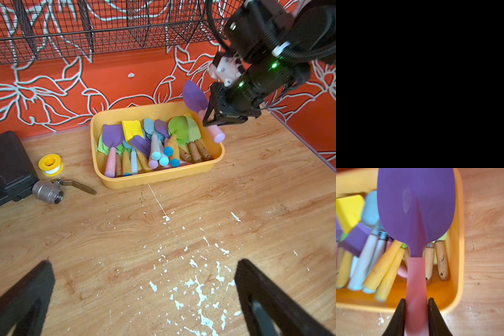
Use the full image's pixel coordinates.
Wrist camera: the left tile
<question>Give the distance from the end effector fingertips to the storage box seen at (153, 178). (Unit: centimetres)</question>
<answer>38.9</answer>
